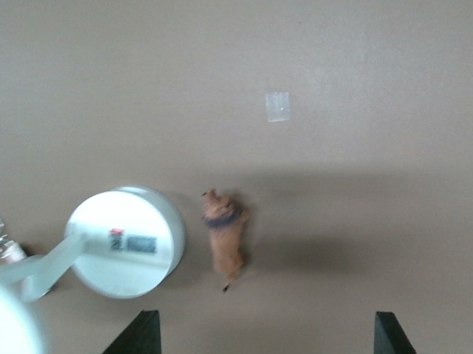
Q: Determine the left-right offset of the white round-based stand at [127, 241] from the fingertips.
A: Left: 168 mm.
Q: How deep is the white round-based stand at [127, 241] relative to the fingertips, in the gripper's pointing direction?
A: 227 mm.
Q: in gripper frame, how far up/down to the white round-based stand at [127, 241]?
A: Down: 22 mm.
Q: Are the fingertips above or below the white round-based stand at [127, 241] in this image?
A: Below.
